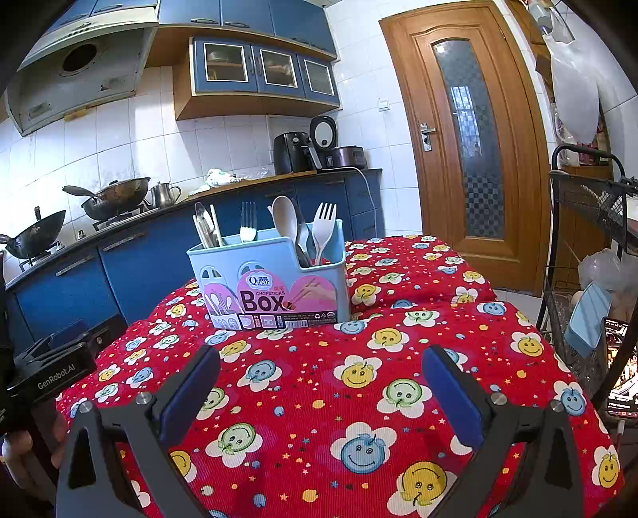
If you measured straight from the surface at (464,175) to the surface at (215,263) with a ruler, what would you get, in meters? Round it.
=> Around 1.5 meters.
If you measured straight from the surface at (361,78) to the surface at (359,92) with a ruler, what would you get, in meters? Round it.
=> Around 0.1 meters.
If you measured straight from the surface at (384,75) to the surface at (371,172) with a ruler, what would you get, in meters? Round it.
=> Around 0.7 meters.
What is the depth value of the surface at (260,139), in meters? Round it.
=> Around 1.4 meters.
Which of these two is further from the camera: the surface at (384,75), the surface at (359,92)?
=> The surface at (359,92).
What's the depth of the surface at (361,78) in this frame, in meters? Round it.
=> Around 1.3 meters.
